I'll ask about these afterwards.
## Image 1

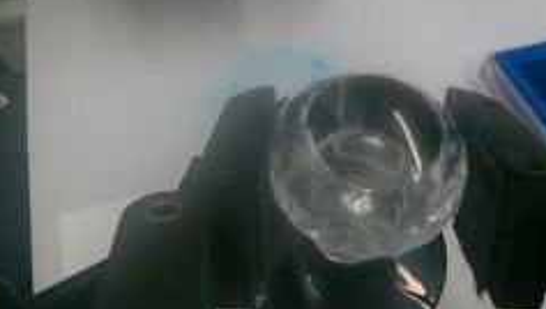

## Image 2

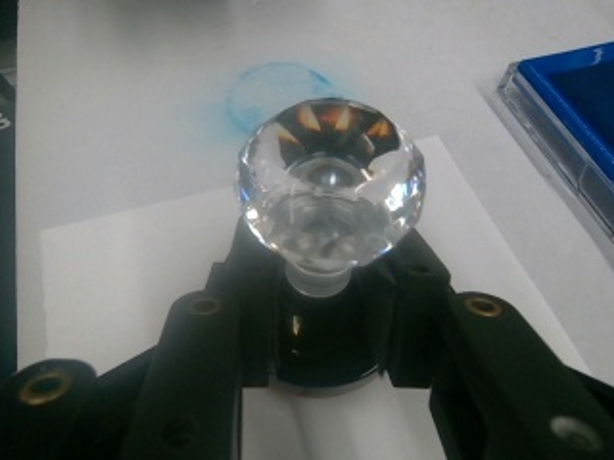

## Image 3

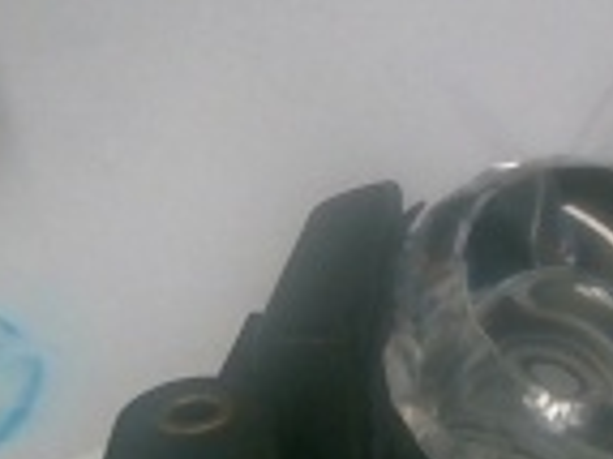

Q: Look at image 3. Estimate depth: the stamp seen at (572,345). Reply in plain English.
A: Along the camera's viewing axis, the stamp seen at (572,345) is 84 millimeters out.
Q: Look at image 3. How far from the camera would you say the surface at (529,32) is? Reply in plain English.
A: The surface at (529,32) appears at a camera distance of 333 millimeters.
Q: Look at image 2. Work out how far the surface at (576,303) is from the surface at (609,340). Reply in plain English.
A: The distance from the surface at (576,303) to the surface at (609,340) is 13 millimeters.
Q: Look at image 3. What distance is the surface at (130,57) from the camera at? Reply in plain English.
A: The image puts the surface at (130,57) at a depth of 326 millimeters.
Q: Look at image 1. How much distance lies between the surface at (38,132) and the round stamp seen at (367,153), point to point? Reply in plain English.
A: The round stamp seen at (367,153) lies at a distance from the surface at (38,132) of about 163 millimeters.
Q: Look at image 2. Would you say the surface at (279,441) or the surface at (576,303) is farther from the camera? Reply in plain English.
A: Comparing the surface at (279,441) with the surface at (576,303), the object at greater depth is the surface at (576,303).
